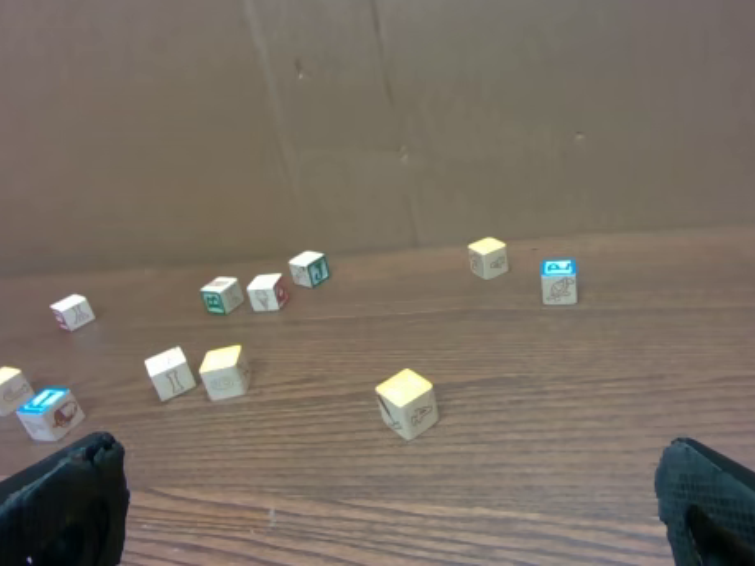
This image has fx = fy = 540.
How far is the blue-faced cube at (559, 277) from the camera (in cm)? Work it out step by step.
Physical span ≈ 4.0 cm
Edge pixels: (559, 259), (559, 303)
Apparent span = 303 − 259 = 44 px
Distance from the camera = focal length × physical span ÷ apparent span = 540 × 4.0 ÷ 44 = 49.1 cm
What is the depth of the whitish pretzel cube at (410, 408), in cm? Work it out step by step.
Physical span ≈ 4.2 cm
Edge pixels: (391, 377), (425, 430)
Apparent span = √((425 − 391)² + (430 − 377)²) = 63 px
Distance from the camera = focal length × physical span ÷ apparent span = 540 × 4.2 ÷ 63 = 36.0 cm
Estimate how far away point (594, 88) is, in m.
0.524
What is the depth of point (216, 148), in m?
0.662
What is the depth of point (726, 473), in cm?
7.8
